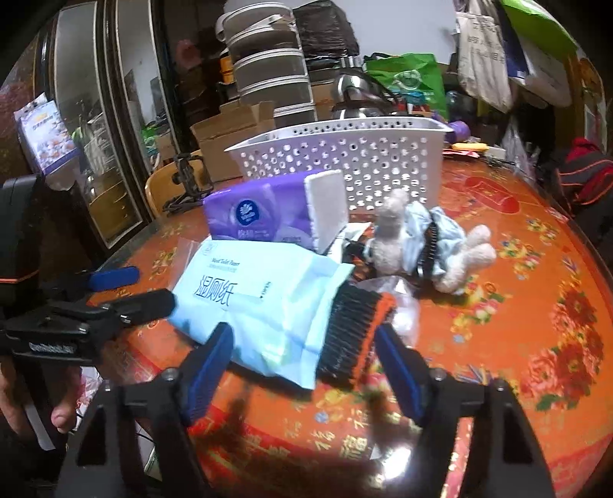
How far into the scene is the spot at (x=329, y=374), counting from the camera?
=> 13.4 cm.
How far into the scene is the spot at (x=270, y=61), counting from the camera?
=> 50.8 cm.
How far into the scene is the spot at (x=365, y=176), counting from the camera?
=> 26.5 cm.
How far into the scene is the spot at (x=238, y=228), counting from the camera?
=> 21.3 cm.
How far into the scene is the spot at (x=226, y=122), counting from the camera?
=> 52.1 cm.
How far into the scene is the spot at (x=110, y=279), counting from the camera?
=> 16.5 cm.
